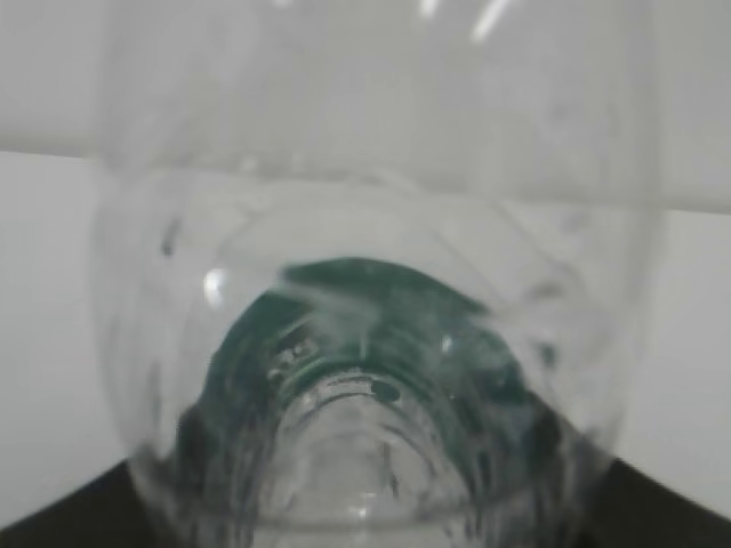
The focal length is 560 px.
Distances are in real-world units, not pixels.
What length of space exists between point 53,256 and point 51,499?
0.162 metres

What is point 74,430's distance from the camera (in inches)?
8.92

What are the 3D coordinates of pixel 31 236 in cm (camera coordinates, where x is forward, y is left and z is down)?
(33.9, 20.2, -1.0)

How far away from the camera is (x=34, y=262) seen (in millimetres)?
319

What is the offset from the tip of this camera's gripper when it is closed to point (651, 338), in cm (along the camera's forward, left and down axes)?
(15.0, -13.7, 1.5)

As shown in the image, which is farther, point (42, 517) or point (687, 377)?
point (687, 377)

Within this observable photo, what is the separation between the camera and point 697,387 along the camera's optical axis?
0.806 feet

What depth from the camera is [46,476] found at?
0.688ft

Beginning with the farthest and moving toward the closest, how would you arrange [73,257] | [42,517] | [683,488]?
[73,257] > [683,488] > [42,517]

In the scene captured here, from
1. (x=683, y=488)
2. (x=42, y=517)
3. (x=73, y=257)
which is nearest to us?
(x=42, y=517)

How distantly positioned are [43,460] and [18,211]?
0.207 meters

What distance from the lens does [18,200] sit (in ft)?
1.227

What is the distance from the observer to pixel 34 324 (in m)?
0.277

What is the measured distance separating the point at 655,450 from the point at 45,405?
24.7 cm

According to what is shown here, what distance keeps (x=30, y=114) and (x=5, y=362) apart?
0.251 metres

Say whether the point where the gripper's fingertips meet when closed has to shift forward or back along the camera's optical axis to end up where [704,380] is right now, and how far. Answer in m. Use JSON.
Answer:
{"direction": "forward", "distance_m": 0.128}

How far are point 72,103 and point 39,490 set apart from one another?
0.307m

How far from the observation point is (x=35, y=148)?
450mm

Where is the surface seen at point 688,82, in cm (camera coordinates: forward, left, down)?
(33.9, -19.2, -10.2)

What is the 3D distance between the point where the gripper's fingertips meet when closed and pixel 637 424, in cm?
16.1

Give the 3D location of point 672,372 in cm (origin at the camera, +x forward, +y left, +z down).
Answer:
(25.2, -13.6, 5.3)

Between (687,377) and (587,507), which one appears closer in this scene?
(587,507)

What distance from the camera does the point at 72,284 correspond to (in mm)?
302

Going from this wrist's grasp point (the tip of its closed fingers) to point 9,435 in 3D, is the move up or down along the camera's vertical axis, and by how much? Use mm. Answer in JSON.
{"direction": "down", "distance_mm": 47}

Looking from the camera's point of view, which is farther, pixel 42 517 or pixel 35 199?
pixel 35 199

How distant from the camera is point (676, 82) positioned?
341mm

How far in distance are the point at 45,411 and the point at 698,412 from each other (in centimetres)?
27.1
